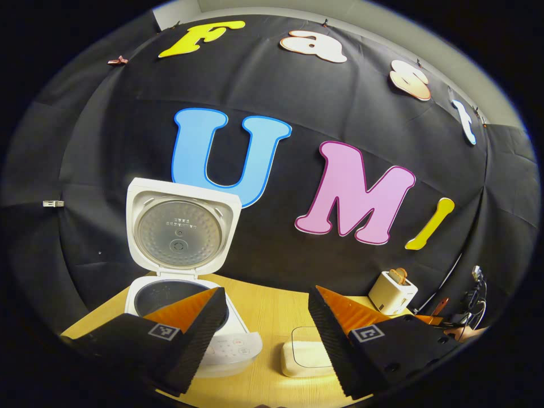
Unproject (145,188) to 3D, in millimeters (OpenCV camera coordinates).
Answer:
(-232, -34, 275)

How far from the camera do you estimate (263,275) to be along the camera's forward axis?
1.961ft

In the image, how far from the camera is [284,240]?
0.548m

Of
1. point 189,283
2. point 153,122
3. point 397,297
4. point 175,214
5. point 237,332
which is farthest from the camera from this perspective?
point 397,297

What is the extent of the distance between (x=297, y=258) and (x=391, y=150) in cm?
50.1

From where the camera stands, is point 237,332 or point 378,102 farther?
point 378,102

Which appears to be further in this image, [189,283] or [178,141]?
[178,141]

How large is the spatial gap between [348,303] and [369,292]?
2.596 ft

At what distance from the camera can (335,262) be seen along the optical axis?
0.574 m

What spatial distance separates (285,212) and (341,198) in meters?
0.171

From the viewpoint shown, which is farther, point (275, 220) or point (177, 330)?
point (275, 220)

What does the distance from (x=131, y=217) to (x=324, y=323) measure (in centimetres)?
37.4

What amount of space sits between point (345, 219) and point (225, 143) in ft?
1.401

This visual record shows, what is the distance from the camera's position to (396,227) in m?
0.518

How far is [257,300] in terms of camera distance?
56.3 centimetres

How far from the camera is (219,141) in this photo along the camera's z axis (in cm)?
45.5

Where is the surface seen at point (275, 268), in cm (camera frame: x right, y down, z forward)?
(1.1, 25.3, 58.6)

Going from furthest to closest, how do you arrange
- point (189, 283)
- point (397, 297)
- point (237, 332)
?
1. point (397, 297)
2. point (189, 283)
3. point (237, 332)

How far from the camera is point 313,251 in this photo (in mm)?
559

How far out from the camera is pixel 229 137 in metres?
0.453

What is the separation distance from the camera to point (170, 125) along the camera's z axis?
428 millimetres

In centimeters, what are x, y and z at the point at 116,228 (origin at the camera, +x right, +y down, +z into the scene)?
(-60.8, 10.2, 50.8)

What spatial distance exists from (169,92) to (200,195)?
1.385 feet
